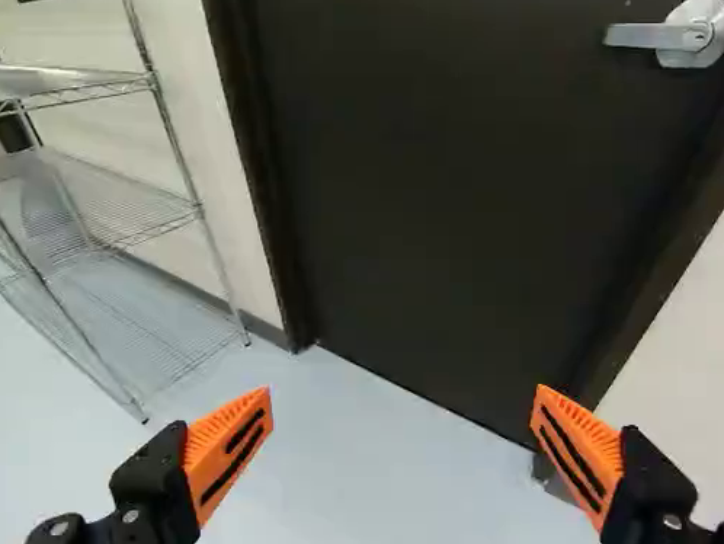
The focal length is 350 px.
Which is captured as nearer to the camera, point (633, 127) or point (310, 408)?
point (633, 127)

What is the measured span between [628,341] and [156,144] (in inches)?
49.83

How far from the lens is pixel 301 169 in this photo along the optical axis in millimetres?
902

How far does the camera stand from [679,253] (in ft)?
1.441

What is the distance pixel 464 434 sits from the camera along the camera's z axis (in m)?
0.924

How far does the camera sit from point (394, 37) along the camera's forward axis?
0.627 m

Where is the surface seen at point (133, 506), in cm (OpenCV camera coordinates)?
(-6.8, 7.0, 10.1)

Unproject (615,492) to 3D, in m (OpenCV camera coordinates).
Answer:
(0.085, 0.073, 0.099)

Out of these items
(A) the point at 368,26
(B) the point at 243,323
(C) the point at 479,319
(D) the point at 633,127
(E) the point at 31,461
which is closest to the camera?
(D) the point at 633,127

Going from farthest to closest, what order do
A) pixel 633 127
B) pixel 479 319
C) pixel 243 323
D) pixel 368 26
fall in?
pixel 243 323 > pixel 479 319 > pixel 368 26 > pixel 633 127

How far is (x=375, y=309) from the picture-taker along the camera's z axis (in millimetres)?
978

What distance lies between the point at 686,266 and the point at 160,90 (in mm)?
1091

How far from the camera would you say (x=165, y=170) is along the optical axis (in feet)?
3.734

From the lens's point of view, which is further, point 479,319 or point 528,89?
point 479,319

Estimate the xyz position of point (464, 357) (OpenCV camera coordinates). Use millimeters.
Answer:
(263, 219, 854)

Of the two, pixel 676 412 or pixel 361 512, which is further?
pixel 361 512

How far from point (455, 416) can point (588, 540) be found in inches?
16.64

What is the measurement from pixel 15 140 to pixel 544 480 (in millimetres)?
2573

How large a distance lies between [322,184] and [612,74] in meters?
0.600

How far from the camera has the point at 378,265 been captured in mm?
893

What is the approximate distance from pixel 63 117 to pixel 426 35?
4.722 feet

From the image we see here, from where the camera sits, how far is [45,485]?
2.981 ft

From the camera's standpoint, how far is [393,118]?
69.3 centimetres
